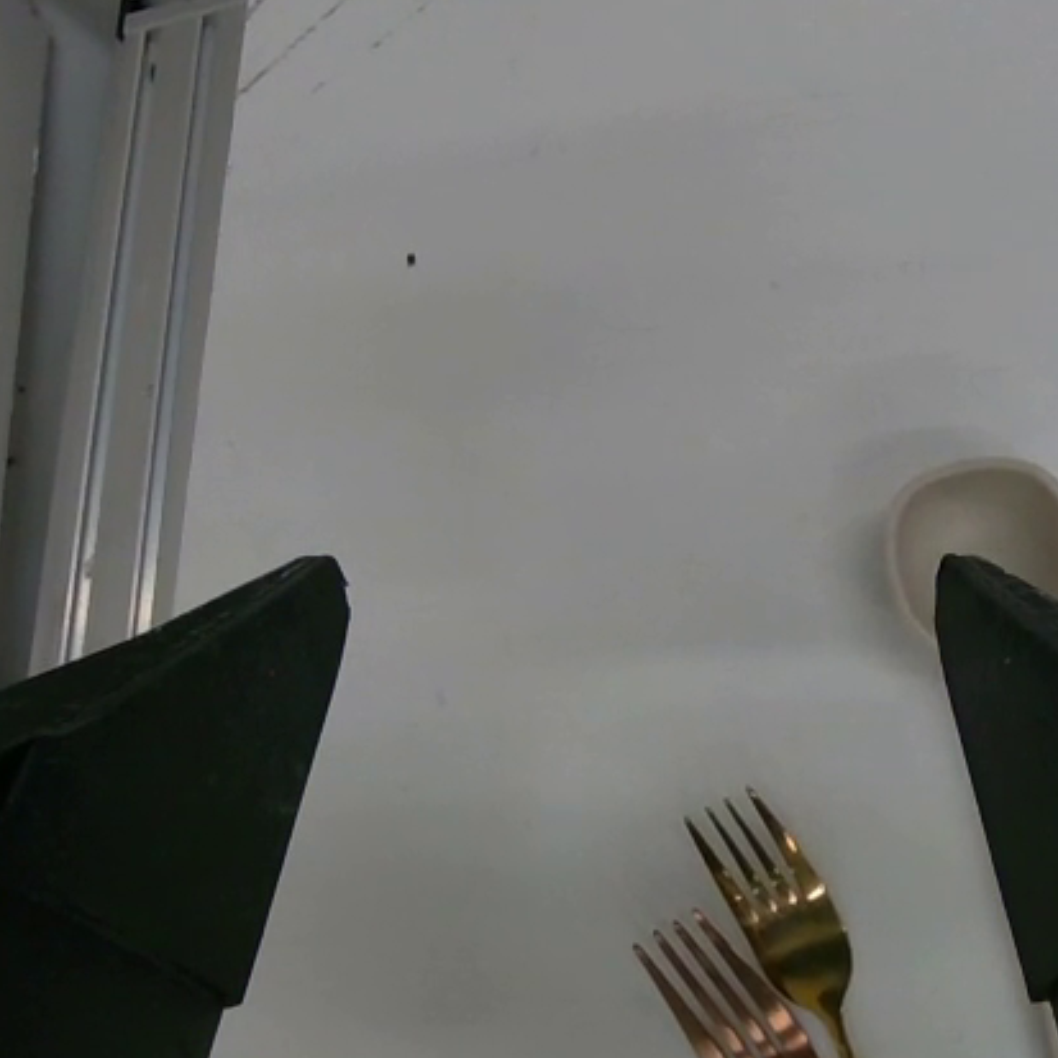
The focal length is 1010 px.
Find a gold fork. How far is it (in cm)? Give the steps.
Position in the image: (785, 910)
Edge pixels: (726, 803), (841, 1017)
Size in pixels = √((841 − 726)² + (1017 − 803)²) = 243 px
True size ≈ 5.7 cm
Distance from the camera = focal length × true size ÷ size in pixels = 1010 × 5.7 ÷ 243 = 23.7 cm
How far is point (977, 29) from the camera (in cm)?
29.2
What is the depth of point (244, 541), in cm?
32.6
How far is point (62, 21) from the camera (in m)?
0.512
